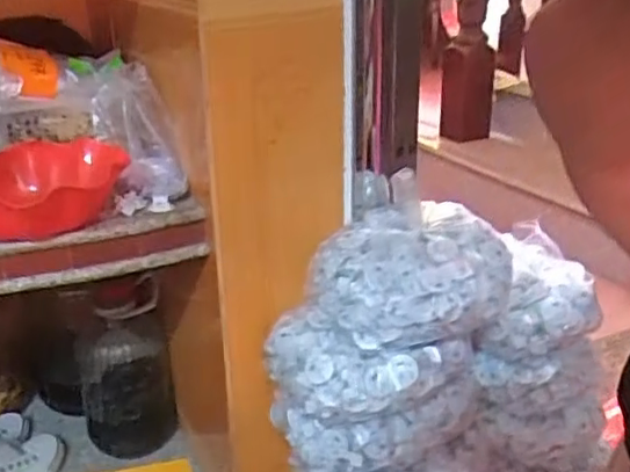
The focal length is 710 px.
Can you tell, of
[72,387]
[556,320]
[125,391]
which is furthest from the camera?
[72,387]

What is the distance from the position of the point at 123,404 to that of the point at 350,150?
65.1 centimetres

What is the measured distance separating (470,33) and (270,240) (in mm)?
1396

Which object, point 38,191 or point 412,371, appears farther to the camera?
point 38,191

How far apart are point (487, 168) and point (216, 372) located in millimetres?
1266

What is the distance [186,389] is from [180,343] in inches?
4.10

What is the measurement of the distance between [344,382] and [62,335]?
70.0cm

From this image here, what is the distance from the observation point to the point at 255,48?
770mm

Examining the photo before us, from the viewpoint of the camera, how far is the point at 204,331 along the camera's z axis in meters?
1.211

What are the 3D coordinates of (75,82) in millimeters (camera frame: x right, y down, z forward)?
(-317, -204, 906)

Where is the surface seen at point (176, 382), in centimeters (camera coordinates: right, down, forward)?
(-24.6, 26.0, 124.2)

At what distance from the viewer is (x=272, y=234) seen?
41.05 inches

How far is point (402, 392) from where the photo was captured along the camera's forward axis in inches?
29.83

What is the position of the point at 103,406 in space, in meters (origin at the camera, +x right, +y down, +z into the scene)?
(-0.367, 0.297, 1.201)

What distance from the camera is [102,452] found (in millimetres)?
1245

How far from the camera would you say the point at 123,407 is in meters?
1.214

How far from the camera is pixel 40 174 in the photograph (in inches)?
34.78

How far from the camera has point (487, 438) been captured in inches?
36.78

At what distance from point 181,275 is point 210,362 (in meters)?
0.223

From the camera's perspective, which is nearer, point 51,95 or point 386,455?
point 386,455

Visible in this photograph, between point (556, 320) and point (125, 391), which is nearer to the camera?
point (556, 320)

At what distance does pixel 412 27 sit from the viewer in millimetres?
890

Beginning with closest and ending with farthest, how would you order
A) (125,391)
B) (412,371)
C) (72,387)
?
1. (412,371)
2. (125,391)
3. (72,387)
